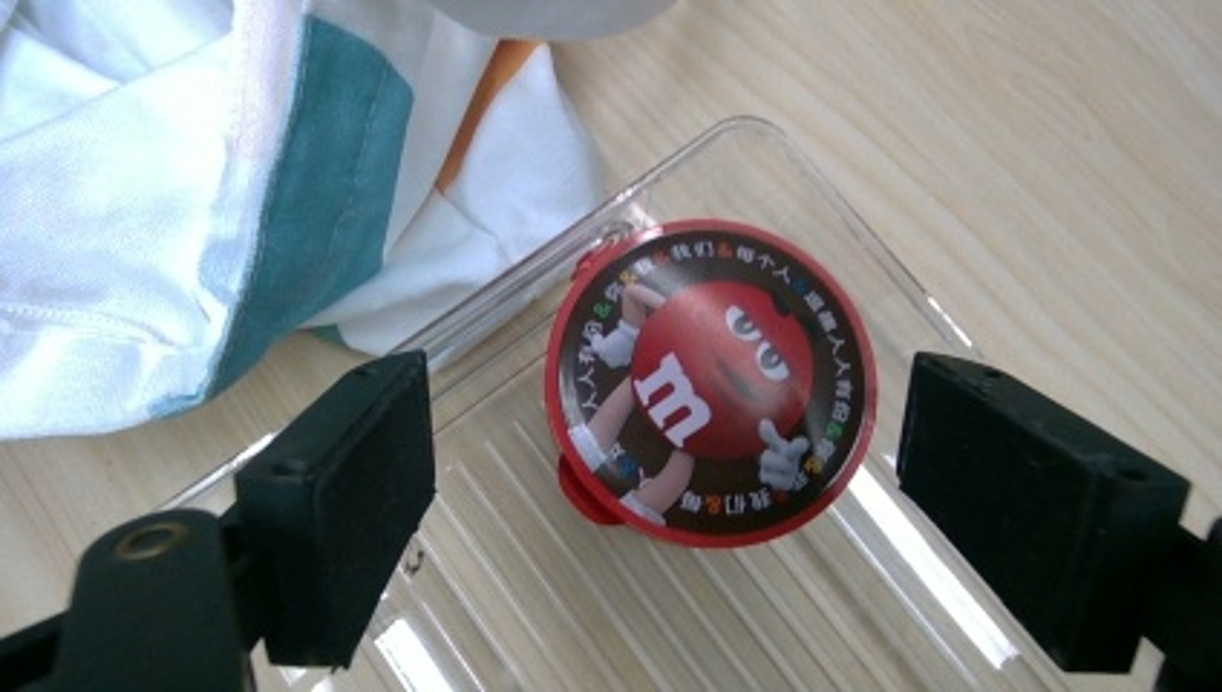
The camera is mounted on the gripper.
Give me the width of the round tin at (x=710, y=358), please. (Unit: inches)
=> The real width of the round tin at (x=710, y=358) is roughly 2.4 in.
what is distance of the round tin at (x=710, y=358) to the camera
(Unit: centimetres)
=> The range from the camera to the round tin at (x=710, y=358) is 11.6 cm.
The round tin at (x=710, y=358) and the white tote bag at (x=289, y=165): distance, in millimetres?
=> Between the round tin at (x=710, y=358) and the white tote bag at (x=289, y=165), the distance is 94 mm.
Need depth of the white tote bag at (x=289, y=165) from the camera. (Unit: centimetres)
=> The distance between the lens and the white tote bag at (x=289, y=165) is 12.8 cm.
